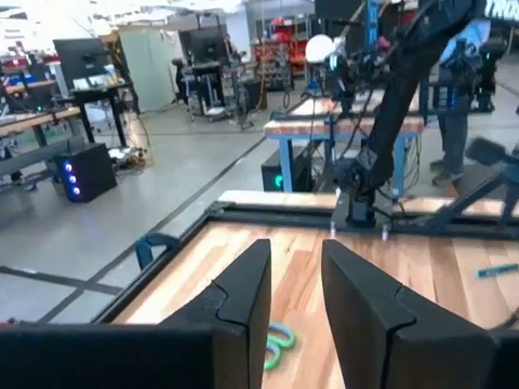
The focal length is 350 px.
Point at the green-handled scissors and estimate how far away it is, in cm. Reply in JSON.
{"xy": [277, 344], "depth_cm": 49.5}
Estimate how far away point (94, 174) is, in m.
3.862
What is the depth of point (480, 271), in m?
0.597
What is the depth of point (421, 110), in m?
1.816
